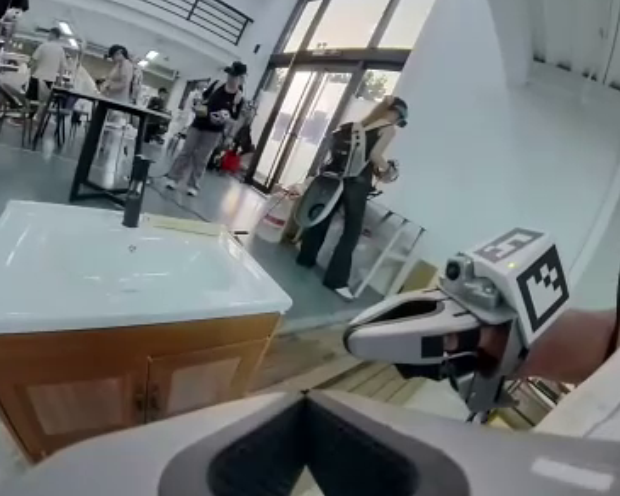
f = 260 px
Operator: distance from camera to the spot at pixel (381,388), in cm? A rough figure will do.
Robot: 140cm.
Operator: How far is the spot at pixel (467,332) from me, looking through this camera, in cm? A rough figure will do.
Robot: 18cm.
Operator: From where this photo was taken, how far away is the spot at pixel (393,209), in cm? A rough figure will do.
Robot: 250cm.
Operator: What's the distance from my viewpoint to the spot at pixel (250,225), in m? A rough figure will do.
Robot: 2.58m.
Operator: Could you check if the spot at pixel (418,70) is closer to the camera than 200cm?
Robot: No.
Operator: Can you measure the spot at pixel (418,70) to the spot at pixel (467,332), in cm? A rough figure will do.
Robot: 319cm.
